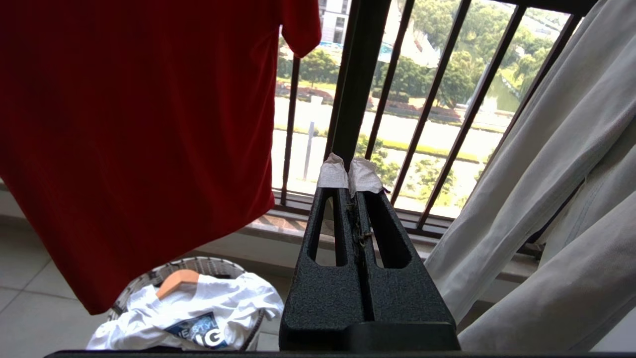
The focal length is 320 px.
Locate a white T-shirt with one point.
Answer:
(198, 308)

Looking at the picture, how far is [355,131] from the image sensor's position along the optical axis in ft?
3.207

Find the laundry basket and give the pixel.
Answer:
[208, 262]

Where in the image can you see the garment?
(134,125)

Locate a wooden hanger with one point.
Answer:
(177, 280)
